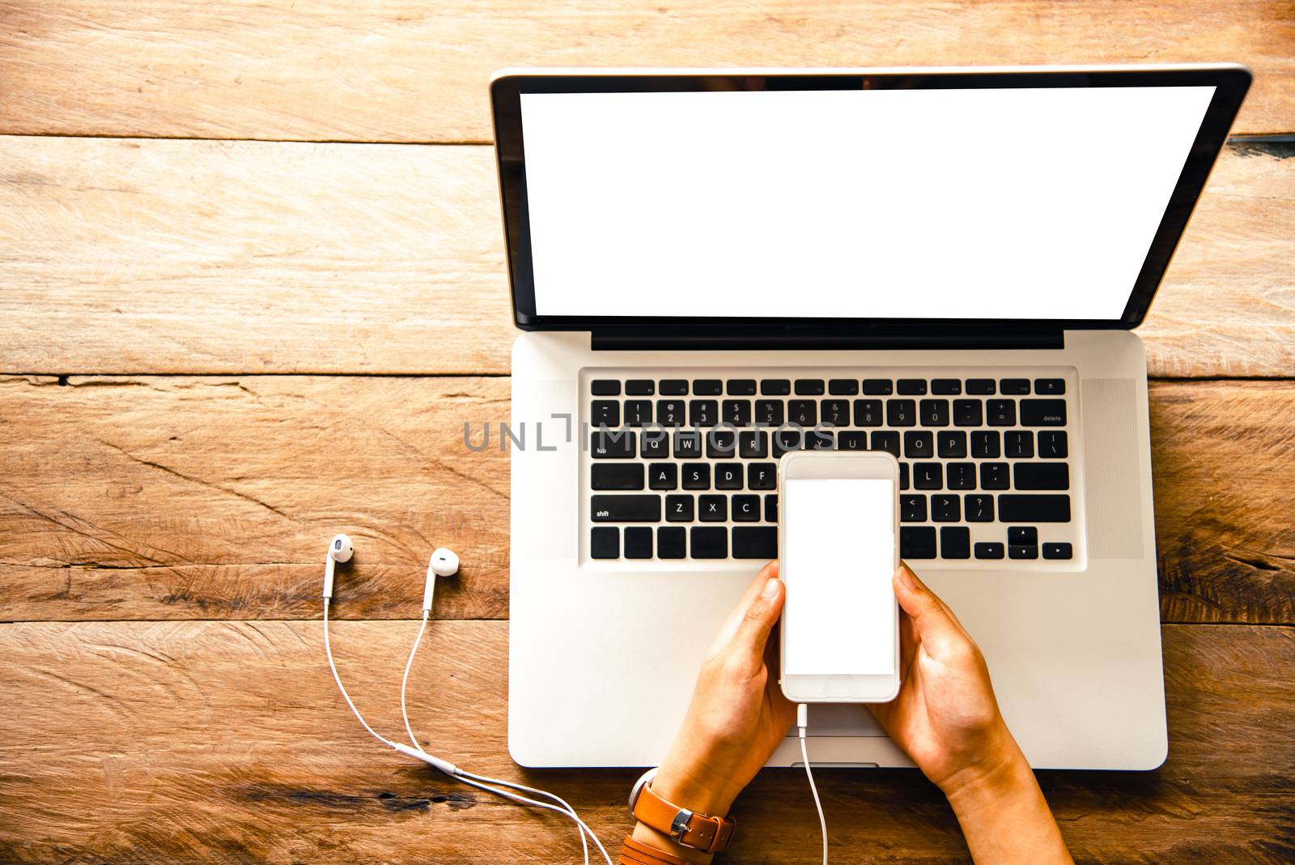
depth from camera for the wristwatch at column 679, row 819
Measure in m. Tell me briefly. Roughly 0.546 metres.
What's the depth of the blank white laptop screen at column 852, row 201 in this frame? Measure in m. Tell me briefly. 0.497 metres or so.
How far from the laptop at column 838, row 345 is the laptop keyboard at column 746, row 426? Measure in m. Tell me briefly. Best guess: 0.072 metres.
For the log: distance between the laptop hinge at column 821, row 339 and the blank white laptop screen at column 852, row 201? Measure in m. Tell me briefly. About 0.094 metres.
